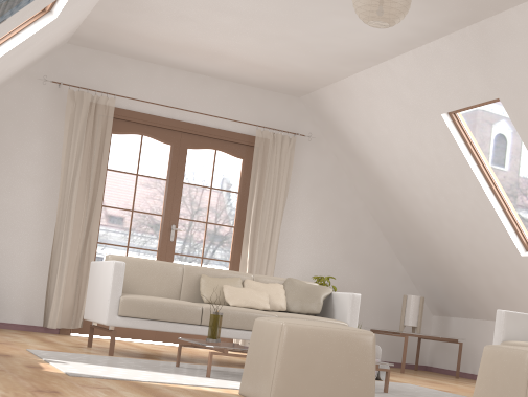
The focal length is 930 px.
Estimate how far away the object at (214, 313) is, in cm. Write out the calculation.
Edge pixels: (214, 286), (214, 340)
Real size ≈ 33.3 cm
Size in pixels = 340 - 286 = 54 px
Distance from the camera = focal length · real size / size in pixels = 930 · 33.3 / 54 = 573.5 cm
